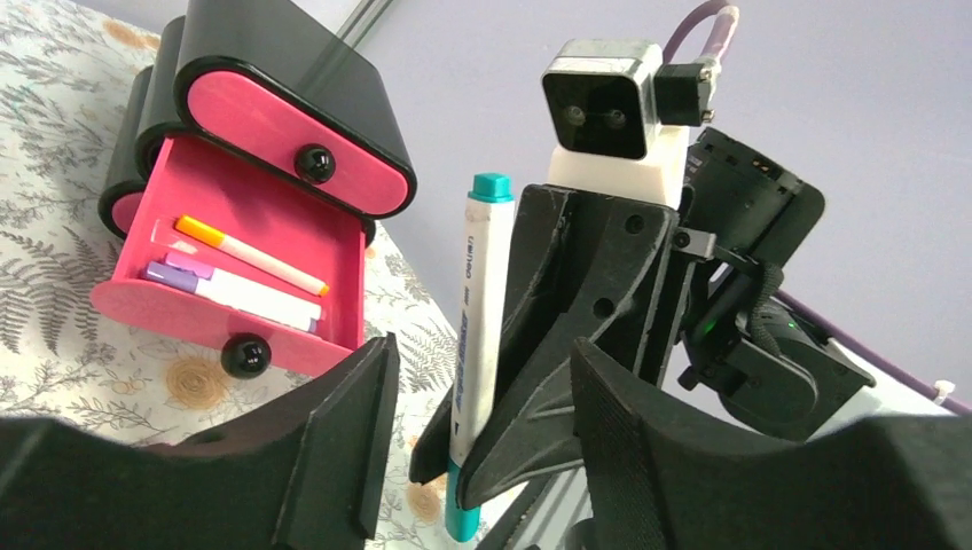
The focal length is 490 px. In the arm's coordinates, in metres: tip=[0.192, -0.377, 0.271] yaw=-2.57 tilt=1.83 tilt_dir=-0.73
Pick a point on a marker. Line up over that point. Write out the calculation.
Marker: pixel (491, 206)
Spot straight below the gripper: (481, 342)
Error right in the picture ~ -0.028 m (measured in the arm's xy plane; from this camera angle, the point appears right of the landing spot)
Error up in the picture ~ 0.003 m
Picture right, in the arm's axes = (cos(yaw), sin(yaw)) = (cos(-2.57), sin(-2.57)) = (-0.841, -0.541)
Picture up, in the arm's axes = (-sin(yaw), cos(yaw)) = (0.541, -0.841)
Move = error right * picture right + error up * picture up = -0.028 * (-0.841, -0.541) + 0.003 * (0.541, -0.841) = (0.025, 0.013) m
Goal = tip + move = (0.192, -0.377) + (0.025, 0.013) = (0.217, -0.364) m
Length of the move = sqrt(0.025**2 + 0.013**2) = 0.028 m
Lined up before the move (within 0.02 m)? 0.028 >= 0.02, so no
